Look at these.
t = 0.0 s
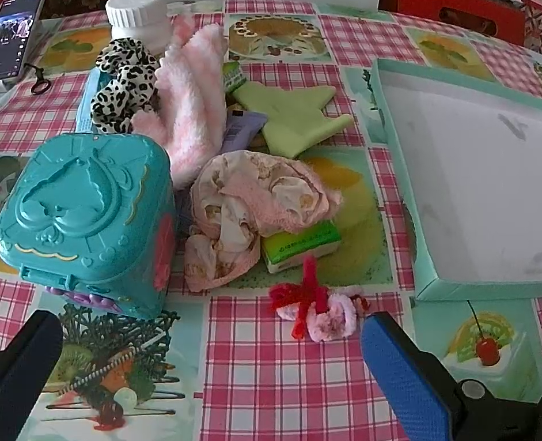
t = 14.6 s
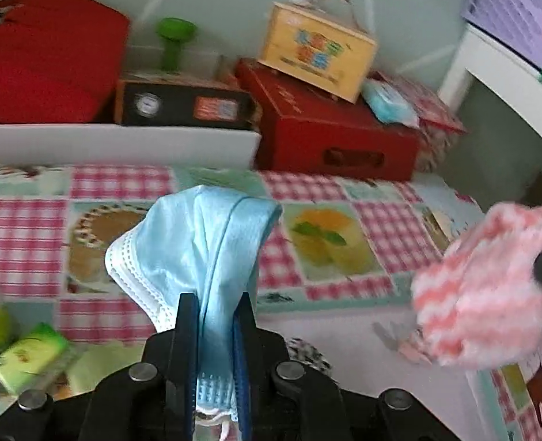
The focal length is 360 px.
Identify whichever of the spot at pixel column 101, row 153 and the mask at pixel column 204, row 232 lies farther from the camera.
the spot at pixel column 101, row 153
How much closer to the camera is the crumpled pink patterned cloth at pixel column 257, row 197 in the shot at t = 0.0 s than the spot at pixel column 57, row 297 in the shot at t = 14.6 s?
8.1 cm
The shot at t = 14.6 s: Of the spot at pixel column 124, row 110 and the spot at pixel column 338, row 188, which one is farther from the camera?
the spot at pixel column 338, row 188
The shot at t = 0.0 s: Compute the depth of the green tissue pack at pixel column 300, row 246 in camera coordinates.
20.6 cm
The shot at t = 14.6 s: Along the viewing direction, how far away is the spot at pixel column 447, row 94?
81.4 cm
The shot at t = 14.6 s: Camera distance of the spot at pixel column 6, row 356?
20.3 cm
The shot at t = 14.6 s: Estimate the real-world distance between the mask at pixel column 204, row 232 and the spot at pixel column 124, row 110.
35.5 cm
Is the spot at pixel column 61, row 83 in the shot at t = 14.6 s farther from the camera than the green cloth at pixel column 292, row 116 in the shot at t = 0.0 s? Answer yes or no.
yes
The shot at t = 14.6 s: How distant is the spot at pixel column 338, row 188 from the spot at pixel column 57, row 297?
39.4 cm
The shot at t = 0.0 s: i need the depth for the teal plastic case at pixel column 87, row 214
13.3 cm
